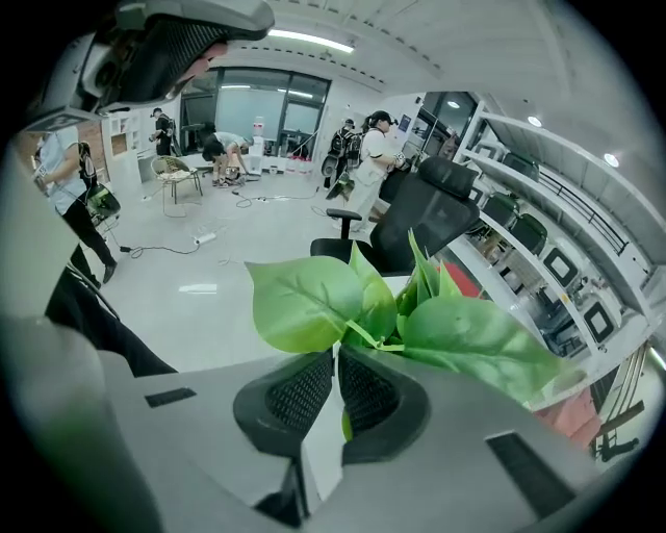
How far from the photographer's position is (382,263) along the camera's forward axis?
1.023 meters

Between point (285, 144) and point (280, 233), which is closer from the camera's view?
point (280, 233)

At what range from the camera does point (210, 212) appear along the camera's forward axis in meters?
1.718

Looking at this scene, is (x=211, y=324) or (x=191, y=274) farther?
(x=191, y=274)

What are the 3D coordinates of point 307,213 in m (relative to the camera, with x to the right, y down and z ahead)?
(-0.425, -0.818, 2.270)

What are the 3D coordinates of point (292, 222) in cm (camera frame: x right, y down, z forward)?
(-56.9, -61.2, 200.1)

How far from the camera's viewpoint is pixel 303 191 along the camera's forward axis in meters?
2.974

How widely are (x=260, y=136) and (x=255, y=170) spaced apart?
0.758 metres

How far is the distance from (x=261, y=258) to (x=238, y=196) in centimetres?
163.3

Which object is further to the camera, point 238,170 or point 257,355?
point 238,170

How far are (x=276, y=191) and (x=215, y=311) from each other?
2.500 metres

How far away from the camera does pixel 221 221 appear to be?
5.391ft

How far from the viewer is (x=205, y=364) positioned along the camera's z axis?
2.228 ft

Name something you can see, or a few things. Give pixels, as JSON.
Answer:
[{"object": "potted plant", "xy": [312, 303]}]

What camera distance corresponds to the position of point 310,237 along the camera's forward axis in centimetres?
184.7

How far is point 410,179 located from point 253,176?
3.509 m

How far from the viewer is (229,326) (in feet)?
2.926

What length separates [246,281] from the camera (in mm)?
1176
